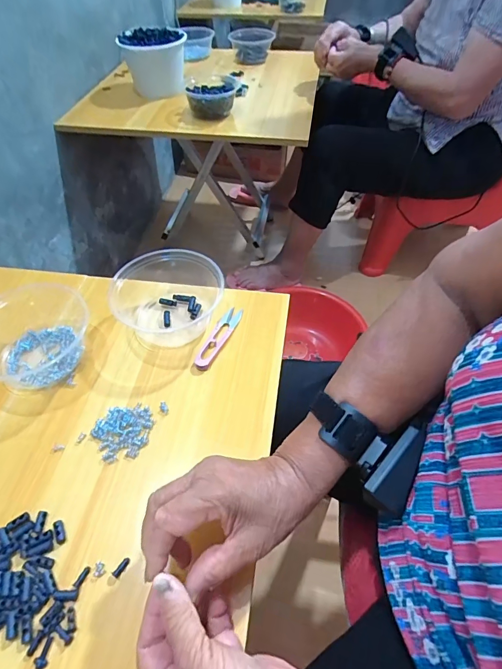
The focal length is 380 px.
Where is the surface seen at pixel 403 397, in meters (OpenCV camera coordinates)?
(0.120, 0.050, 0.304)

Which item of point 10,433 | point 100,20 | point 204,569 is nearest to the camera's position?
point 204,569

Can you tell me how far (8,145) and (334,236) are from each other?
99.8 cm

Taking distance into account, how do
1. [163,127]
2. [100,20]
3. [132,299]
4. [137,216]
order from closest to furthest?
1. [132,299]
2. [163,127]
3. [100,20]
4. [137,216]

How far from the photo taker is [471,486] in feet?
0.71

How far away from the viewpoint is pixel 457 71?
82.0 centimetres

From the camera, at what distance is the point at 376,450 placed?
1.033 ft

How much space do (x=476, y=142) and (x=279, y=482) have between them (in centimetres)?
98.3

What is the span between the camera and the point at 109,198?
113.4 centimetres

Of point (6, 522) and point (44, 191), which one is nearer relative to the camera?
point (6, 522)

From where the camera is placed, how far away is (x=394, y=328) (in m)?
0.32

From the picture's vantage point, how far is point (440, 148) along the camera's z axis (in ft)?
3.01

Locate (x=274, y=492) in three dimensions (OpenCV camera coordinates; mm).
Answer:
(17, 118, 287)

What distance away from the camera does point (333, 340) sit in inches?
43.66

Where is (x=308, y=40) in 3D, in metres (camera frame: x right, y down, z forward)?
(0.301, -1.554, 2.034)

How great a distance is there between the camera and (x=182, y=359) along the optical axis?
46.2 cm

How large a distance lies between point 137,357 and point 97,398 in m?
0.07

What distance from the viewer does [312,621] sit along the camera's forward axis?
2.364 feet

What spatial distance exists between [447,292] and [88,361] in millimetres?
394

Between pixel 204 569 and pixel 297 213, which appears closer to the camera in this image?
pixel 204 569

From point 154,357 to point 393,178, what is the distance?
83.3cm

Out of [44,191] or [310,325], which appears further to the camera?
[310,325]

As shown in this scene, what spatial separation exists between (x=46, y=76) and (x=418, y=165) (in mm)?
879
